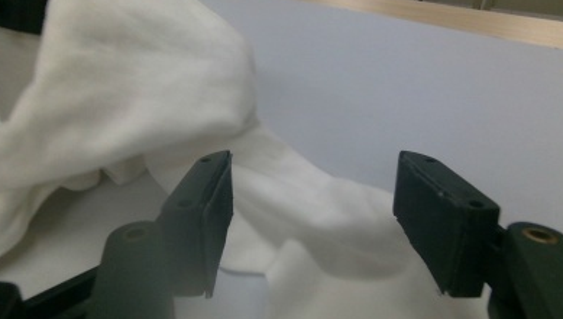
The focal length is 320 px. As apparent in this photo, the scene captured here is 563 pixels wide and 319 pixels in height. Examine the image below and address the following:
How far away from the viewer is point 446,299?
5.27 inches

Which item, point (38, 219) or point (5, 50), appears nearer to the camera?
point (5, 50)

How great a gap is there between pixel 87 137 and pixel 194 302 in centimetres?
9.5

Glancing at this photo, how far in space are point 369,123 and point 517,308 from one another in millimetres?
174

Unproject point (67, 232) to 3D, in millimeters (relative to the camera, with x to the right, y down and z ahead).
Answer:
(-132, 45, 196)

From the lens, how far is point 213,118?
0.154 m

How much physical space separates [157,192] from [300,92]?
13.6cm

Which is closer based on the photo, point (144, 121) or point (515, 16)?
point (144, 121)

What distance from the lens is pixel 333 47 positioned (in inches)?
11.89

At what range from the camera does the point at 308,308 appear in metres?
0.146

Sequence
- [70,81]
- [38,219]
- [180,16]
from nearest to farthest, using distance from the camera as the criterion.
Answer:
[70,81], [180,16], [38,219]

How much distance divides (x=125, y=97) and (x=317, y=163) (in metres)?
0.120

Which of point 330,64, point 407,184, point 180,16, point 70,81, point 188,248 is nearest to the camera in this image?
point 188,248

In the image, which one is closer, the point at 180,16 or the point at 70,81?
the point at 70,81

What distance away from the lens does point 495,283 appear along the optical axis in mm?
71

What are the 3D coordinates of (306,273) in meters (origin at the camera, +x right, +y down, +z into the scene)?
(0.012, 0.056, 0.156)

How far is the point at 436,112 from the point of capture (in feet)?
0.748

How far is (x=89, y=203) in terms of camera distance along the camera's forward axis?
0.208 metres

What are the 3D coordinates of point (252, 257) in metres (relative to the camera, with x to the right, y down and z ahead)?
(-0.015, 0.052, 0.169)

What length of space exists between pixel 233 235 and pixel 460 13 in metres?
0.374

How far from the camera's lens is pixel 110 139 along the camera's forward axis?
147 mm

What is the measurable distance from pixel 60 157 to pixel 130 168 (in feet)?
0.205

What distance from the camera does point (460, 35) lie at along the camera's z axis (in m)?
0.293
